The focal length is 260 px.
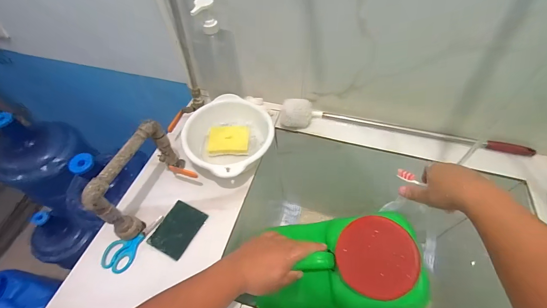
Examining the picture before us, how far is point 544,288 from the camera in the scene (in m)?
0.249

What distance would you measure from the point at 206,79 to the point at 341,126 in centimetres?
37.6

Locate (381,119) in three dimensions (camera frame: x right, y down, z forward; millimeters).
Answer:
(271, -85, 652)

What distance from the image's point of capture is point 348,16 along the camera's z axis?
50.2 centimetres

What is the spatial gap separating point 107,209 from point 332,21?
54.3cm

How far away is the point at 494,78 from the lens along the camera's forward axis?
1.655 ft

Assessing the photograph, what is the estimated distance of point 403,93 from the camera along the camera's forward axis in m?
0.580

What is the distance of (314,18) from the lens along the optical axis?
53.3 centimetres

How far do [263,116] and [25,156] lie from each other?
798mm

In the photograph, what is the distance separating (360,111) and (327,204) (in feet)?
0.838

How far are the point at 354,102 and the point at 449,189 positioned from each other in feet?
1.103

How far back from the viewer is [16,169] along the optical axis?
33.07 inches

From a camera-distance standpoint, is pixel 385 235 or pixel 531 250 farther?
pixel 385 235

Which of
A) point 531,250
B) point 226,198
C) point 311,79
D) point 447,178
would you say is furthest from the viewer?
point 311,79

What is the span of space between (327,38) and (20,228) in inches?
74.39

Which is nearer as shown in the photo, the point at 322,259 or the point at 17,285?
the point at 322,259

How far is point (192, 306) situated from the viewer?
320 mm

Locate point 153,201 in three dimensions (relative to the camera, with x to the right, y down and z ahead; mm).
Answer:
(-268, 107, 586)

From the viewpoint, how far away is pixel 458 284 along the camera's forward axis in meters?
0.668

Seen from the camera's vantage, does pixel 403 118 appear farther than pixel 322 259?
Yes

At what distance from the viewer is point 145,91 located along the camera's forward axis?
1.322 meters

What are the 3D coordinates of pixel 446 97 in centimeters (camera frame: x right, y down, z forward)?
(37.5, -12.2, 56.5)

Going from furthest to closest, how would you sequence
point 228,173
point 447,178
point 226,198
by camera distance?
1. point 226,198
2. point 228,173
3. point 447,178
